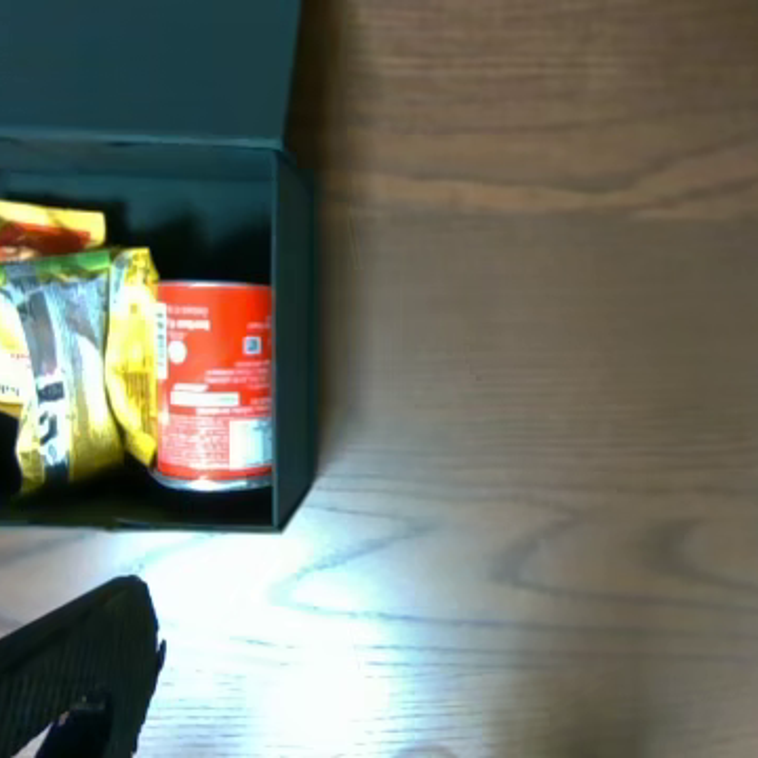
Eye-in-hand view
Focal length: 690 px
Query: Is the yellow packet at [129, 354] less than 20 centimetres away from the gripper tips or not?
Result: nope
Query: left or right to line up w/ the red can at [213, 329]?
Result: left
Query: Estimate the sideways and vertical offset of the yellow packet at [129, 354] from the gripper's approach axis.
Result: 18.0 centimetres left, then 6.5 centimetres down
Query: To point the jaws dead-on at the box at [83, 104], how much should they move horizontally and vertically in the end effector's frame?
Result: 17.5 centimetres left, then 5.6 centimetres up
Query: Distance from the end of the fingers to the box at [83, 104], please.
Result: 30.9 centimetres
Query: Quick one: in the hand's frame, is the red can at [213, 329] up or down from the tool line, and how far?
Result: 4.5 centimetres down
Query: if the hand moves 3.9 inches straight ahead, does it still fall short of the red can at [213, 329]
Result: yep
